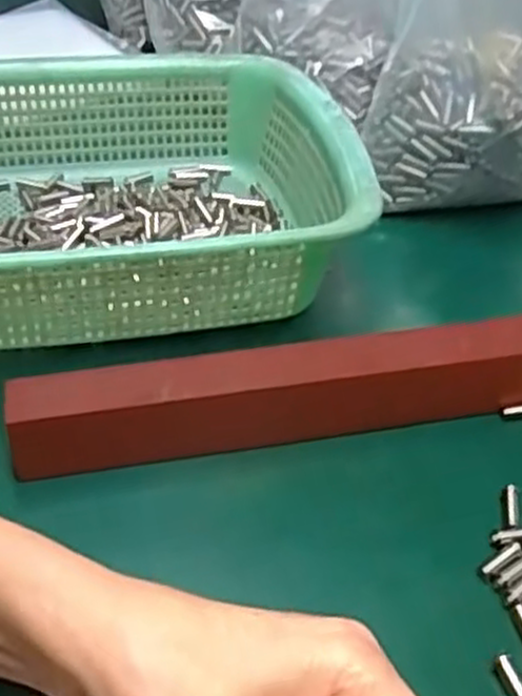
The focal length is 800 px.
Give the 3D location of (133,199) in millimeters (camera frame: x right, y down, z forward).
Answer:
(-79, -91, 487)

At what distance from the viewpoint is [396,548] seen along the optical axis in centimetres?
33.0

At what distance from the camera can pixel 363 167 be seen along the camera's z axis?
0.416 m

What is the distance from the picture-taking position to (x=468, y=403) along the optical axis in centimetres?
38.6

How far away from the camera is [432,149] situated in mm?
494

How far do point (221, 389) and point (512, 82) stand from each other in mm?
282

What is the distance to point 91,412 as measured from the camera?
33.0cm

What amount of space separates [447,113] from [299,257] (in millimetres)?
162

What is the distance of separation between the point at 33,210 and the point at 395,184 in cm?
23.2

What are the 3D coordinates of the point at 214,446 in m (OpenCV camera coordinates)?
(-0.022, 0.044, 0.360)

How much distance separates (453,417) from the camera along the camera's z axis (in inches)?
15.30

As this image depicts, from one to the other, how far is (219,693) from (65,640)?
0.146 ft

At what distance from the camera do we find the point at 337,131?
453mm

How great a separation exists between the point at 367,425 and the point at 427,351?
0.045m

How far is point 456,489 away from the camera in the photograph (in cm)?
34.7

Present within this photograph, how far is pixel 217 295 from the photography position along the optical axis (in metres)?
0.399

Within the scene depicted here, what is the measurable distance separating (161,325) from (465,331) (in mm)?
149

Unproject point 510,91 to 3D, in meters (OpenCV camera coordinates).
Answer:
(0.148, -0.152, 0.484)
